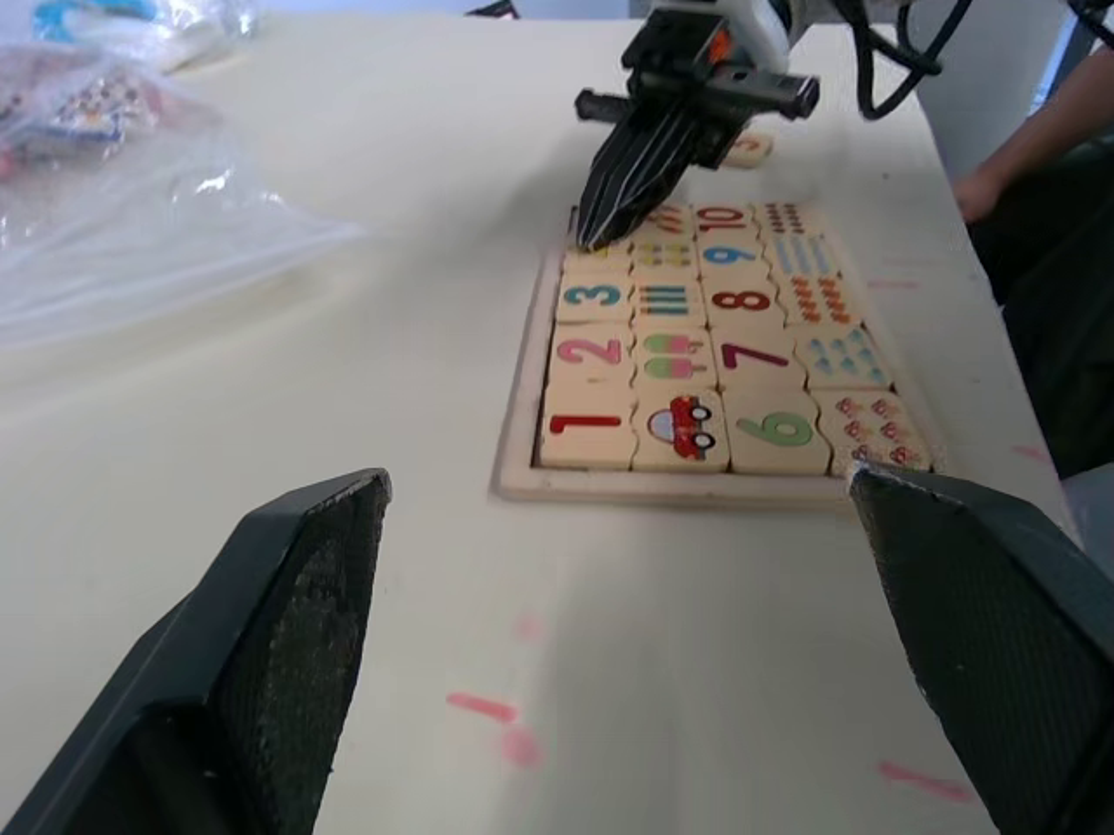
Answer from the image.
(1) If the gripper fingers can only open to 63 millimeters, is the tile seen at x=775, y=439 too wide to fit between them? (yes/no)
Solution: no
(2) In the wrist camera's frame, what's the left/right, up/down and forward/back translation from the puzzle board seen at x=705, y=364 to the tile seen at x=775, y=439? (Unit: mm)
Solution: right: 14, down: 24 and back: 28
